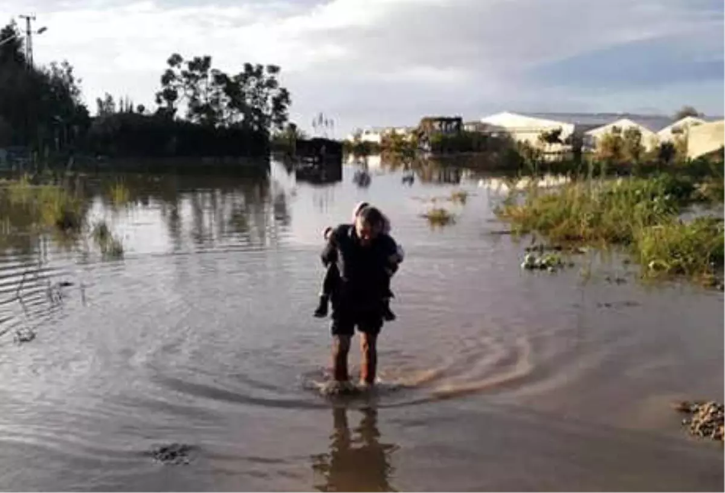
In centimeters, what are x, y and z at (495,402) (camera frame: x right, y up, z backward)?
(105, -123, -720)

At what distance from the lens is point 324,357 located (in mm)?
8586

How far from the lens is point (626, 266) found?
46.1ft

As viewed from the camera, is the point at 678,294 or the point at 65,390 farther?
the point at 678,294

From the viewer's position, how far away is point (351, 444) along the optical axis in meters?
6.23

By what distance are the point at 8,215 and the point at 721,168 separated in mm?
22050

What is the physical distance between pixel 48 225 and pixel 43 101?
123 ft

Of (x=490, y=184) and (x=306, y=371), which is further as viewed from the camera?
(x=490, y=184)

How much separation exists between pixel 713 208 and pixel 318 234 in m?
10.6

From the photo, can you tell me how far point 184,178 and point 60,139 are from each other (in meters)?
19.7

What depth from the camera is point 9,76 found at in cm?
5212

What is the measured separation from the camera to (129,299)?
37.7ft

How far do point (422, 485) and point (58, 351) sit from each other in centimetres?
470

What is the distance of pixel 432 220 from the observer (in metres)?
21.9

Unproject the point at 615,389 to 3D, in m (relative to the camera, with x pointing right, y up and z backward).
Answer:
(2.08, -1.18, -7.48)

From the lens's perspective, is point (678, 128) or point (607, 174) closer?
point (607, 174)

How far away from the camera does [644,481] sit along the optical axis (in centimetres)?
548

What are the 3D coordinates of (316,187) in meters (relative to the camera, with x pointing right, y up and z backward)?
(-1.84, 2.34, -36.22)

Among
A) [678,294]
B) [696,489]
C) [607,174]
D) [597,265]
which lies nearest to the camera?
[696,489]

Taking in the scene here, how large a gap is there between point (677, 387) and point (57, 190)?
19.1 m

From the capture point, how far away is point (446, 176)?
146 ft

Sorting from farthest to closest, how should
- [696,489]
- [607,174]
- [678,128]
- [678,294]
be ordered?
1. [678,128]
2. [607,174]
3. [678,294]
4. [696,489]

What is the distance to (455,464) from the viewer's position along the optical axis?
5.83 meters
